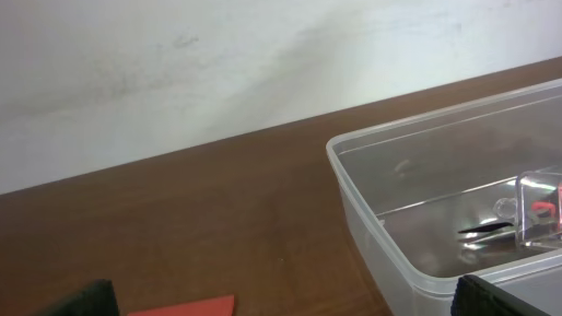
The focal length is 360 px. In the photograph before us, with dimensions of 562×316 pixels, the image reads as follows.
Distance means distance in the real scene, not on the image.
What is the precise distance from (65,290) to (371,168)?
0.338 metres

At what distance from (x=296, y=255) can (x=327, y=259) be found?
1.24 inches

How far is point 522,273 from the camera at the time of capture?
176 mm

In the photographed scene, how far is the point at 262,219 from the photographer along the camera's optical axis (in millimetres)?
405

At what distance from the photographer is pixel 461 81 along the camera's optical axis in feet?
2.127

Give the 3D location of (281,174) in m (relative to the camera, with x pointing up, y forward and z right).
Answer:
(-0.023, 0.484, 0.001)

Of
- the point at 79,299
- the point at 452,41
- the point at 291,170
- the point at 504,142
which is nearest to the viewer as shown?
the point at 79,299

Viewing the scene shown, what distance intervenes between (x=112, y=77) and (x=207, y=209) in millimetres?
276

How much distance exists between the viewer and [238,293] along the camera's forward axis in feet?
1.039

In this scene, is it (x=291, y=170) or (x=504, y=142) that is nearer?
(x=504, y=142)

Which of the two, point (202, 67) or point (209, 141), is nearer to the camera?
point (202, 67)

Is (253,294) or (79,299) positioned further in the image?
(253,294)

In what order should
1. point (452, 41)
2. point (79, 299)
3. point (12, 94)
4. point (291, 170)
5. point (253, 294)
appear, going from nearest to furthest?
1. point (79, 299)
2. point (253, 294)
3. point (291, 170)
4. point (12, 94)
5. point (452, 41)

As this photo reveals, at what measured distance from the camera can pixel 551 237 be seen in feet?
0.984

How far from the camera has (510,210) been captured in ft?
1.113

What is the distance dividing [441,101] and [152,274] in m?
0.508

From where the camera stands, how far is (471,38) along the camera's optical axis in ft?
2.050

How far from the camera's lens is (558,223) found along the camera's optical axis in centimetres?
31.0

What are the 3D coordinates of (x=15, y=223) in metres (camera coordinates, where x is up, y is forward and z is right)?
(-0.095, 0.511, -0.382)

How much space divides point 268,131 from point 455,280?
0.468 m

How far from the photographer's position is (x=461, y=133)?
1.117ft

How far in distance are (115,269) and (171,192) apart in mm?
142

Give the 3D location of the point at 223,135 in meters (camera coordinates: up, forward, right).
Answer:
(0.039, 0.624, -0.100)
